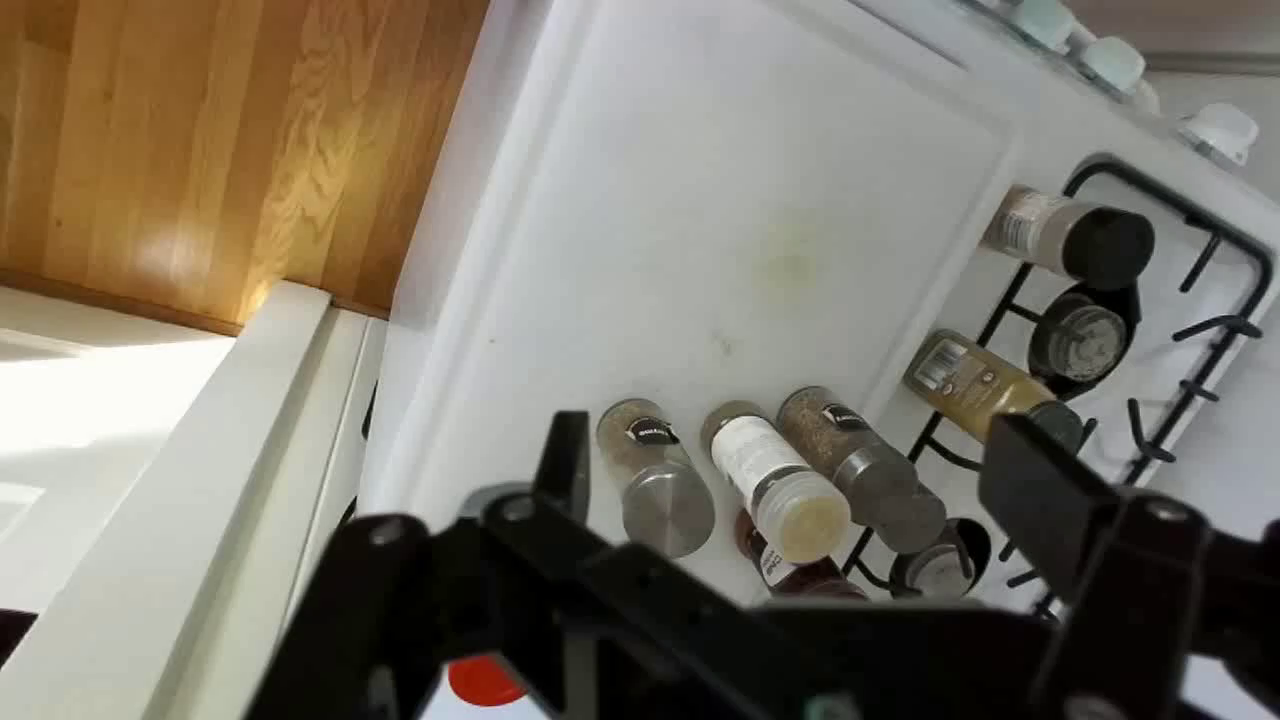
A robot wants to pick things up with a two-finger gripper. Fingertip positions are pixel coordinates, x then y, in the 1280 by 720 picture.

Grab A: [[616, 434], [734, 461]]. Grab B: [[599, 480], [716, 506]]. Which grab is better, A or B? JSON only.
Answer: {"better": "B", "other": "slips"}

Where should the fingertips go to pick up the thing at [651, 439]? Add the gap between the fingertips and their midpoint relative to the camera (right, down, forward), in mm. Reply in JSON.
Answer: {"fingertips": [[601, 521], [713, 457]], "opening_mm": 66, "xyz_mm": [7, 65, 378]}

